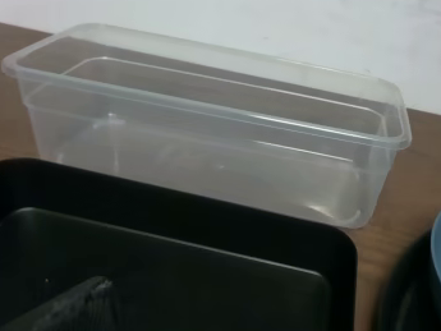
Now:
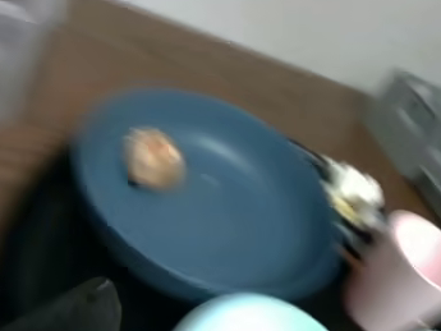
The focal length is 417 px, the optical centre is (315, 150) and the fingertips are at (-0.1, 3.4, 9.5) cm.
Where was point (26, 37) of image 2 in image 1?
[375, 159]
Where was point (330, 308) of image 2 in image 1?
out of view
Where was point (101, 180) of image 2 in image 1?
out of view
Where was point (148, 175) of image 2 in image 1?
out of view
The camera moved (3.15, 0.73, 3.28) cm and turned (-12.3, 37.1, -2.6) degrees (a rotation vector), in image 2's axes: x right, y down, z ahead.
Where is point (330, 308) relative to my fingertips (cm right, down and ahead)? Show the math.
Match in image 1: out of view, so can't triangulate
Estimated depth ≈ 33.4 cm
Right of the camera = (x - centre x) · depth / focal length = (330 - 315) · 33.4 / 417 = 1.2 cm
Down from the camera = (y - centre y) · depth / focal length = (308 - 150) · 33.4 / 417 = 12.7 cm
Offset = (right, down, depth) - fingertips = (1.2, 12.7, 33.4) - (-0.1, 3.4, 9.5) = (1.3, 9.3, 23.9) cm
Between the fingers? no
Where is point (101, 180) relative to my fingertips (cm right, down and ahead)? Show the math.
Match in image 1: out of view, so can't triangulate
Estimated depth ≈ 28.5 cm
Right of the camera = (x - centre x) · depth / focal length = (101 - 315) · 28.5 / 417 = -14.6 cm
Down from the camera = (y - centre y) · depth / focal length = (180 - 150) · 28.5 / 417 = 2.1 cm
Offset = (right, down, depth) - fingertips = (-14.6, 2.1, 28.5) - (-0.1, 3.4, 9.5) = (-14.5, -1.3, 19.0) cm
Between the fingers? no
